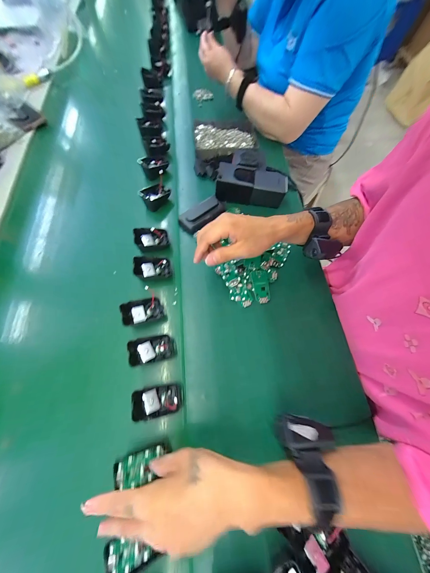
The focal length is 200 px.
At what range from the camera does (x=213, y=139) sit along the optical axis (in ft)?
1.75

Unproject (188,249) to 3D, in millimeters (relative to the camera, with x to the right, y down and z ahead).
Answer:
(-60, -84, 461)

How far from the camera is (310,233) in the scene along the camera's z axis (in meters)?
0.33

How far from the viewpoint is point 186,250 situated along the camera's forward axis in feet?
1.50

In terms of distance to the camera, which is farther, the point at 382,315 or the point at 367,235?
the point at 367,235

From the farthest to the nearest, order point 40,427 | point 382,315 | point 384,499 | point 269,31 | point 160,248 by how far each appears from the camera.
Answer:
point 269,31, point 40,427, point 160,248, point 382,315, point 384,499

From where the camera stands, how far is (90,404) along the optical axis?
567mm

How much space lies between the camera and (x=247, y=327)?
17.06 inches

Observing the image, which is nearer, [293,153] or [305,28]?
[305,28]

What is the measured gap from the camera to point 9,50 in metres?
0.82

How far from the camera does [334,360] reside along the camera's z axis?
37.9cm

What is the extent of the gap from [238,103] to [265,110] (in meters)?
0.08

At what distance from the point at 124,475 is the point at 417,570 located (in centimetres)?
38.7

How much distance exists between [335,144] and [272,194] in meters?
0.45

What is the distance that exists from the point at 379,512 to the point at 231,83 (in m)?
0.86

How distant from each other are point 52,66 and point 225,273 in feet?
3.28

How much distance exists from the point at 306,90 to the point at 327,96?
5.5cm

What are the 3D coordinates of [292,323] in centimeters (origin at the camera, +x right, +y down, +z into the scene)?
(16.2, 7.7, 41.8)

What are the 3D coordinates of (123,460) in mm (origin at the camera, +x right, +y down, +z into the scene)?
(-126, 241, 279)

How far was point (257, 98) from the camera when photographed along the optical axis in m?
0.52

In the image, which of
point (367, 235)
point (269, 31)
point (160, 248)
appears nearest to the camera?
point (367, 235)

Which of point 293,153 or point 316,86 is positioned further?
point 293,153

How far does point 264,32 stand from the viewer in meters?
0.59
